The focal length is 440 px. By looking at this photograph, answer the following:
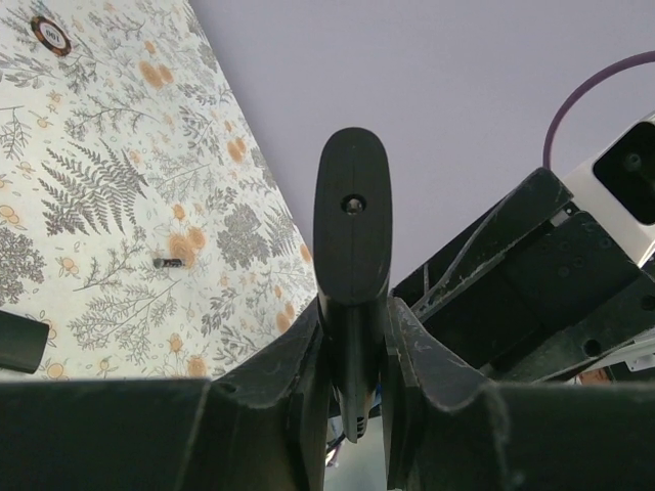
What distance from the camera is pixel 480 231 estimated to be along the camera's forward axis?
7.84 inches

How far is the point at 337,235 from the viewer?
0.271 ft

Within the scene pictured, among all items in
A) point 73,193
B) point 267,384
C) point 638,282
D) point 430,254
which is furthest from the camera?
point 430,254

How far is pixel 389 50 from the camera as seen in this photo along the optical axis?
2.616 feet

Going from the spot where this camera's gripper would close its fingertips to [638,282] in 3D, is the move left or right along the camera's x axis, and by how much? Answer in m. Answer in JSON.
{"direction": "right", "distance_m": 0.125}

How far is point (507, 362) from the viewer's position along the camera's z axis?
188 millimetres

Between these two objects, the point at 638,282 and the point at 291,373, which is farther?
the point at 638,282

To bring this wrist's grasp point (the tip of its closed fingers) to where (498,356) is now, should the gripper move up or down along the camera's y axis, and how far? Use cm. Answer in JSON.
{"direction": "down", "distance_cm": 3.1}

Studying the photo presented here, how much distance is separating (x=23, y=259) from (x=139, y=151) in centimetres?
21.7

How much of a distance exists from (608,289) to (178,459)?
0.670 feet

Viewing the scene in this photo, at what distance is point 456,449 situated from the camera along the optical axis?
0.036 m

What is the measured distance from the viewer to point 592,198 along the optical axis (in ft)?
0.684

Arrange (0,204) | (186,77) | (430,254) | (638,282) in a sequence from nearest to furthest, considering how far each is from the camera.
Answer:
(638,282) < (0,204) < (186,77) < (430,254)

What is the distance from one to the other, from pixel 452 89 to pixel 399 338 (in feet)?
2.562

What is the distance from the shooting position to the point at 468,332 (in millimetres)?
202

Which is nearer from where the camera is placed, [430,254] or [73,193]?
[73,193]

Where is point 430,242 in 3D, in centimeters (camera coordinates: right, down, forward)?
(20.7, -0.5, 86.9)

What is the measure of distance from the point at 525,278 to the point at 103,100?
19.92 inches

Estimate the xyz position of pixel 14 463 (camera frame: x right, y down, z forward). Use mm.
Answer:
(-21, 15, 32)

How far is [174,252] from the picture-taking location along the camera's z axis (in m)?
0.531

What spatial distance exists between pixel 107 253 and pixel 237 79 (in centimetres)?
54.7

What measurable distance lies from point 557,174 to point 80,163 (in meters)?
0.734

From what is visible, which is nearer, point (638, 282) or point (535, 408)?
point (535, 408)

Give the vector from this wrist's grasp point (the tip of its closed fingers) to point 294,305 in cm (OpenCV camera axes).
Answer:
(-6.6, 8.1, 60.6)

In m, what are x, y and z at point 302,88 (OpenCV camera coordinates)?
(-0.046, -0.301, 0.852)

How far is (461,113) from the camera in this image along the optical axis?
2.601 feet

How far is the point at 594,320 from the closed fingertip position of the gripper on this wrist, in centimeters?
11.2
